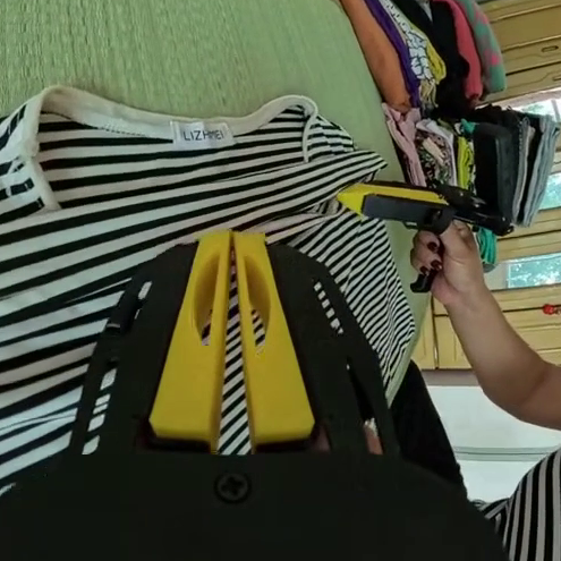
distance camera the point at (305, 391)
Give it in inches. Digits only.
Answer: 3.0
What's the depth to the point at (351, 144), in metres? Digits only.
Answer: 0.495
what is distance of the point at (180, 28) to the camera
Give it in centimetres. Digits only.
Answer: 23.3
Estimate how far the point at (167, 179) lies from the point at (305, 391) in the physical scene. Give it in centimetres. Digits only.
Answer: 19.6
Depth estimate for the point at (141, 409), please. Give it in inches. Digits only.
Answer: 2.5
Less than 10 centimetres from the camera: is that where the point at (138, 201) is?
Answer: No
